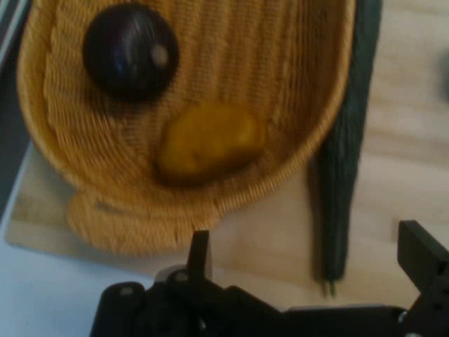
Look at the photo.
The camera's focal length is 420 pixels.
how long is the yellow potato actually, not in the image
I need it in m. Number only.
0.090
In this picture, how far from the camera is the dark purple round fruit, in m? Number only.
0.335
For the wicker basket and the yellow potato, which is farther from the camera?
wicker basket
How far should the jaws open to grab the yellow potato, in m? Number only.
0.060
